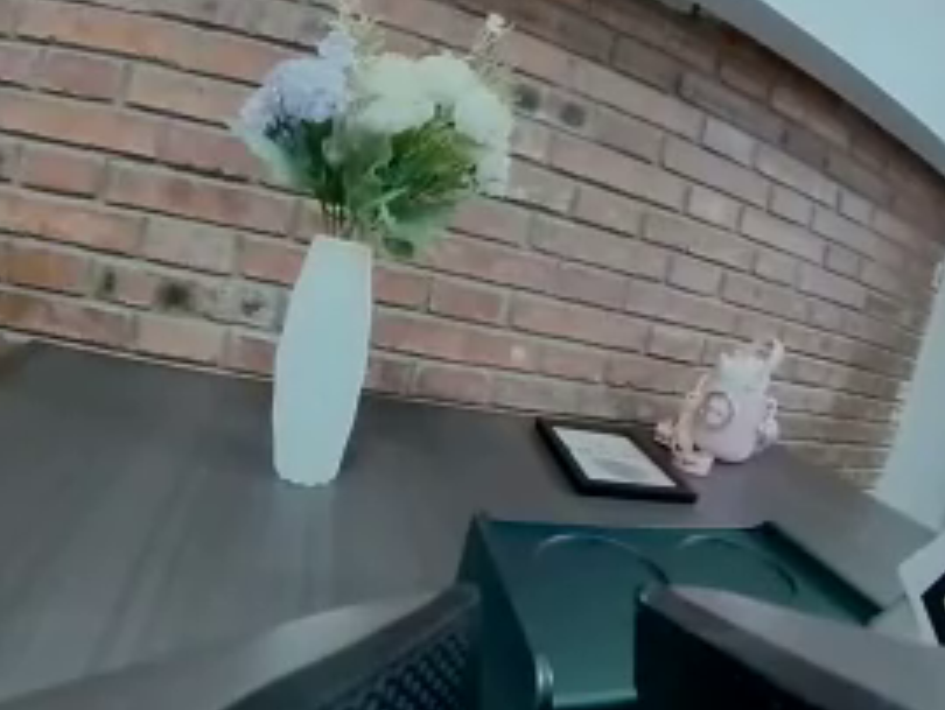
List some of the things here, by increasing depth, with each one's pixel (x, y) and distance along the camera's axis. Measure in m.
1. white vase: [327, 330], 0.408 m
2. pink plush toy: [729, 414], 0.762 m

